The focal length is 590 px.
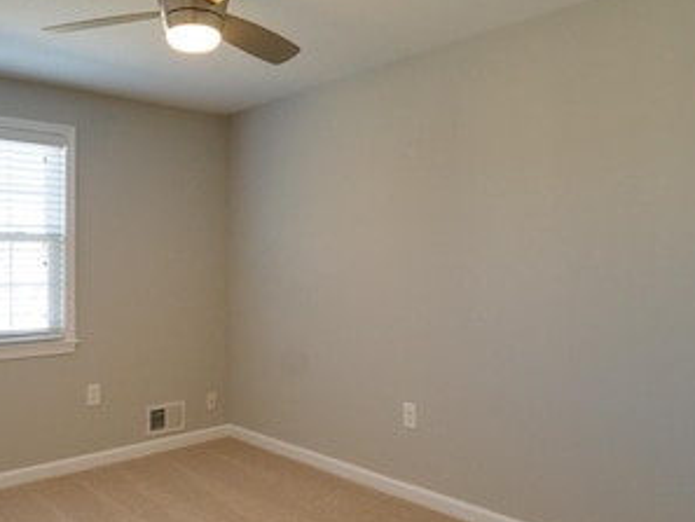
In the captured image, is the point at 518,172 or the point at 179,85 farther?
the point at 179,85

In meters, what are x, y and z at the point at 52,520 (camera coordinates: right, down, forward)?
(-1.47, 1.29, 2.74)

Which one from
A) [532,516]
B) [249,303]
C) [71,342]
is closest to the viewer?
[532,516]

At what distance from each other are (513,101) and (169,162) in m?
2.22

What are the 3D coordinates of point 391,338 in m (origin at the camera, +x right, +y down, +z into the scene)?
(0.21, 0.43, 3.42)

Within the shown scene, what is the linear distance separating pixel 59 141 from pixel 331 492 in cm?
261

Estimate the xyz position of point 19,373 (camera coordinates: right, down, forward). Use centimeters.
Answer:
(-193, 66, 320)

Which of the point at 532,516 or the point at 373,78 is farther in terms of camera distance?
the point at 373,78

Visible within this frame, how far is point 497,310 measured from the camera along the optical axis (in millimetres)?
3019

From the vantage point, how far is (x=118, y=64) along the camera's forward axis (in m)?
3.07

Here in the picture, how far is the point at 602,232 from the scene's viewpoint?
2737 mm

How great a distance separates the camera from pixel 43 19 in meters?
2.44

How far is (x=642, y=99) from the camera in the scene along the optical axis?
104 inches

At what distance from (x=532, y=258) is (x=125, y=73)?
7.77 ft

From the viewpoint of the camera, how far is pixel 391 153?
3.41 meters

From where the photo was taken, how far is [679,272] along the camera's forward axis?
8.39ft

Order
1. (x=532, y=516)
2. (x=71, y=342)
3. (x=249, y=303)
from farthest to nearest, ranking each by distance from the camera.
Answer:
1. (x=249, y=303)
2. (x=71, y=342)
3. (x=532, y=516)

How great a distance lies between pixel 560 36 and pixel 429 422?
6.41 ft

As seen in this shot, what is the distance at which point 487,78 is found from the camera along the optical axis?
305 cm

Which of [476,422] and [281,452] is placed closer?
[476,422]

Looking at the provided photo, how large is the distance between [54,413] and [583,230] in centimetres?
300

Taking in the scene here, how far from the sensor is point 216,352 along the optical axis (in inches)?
167

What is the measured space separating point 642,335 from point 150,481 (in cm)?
259
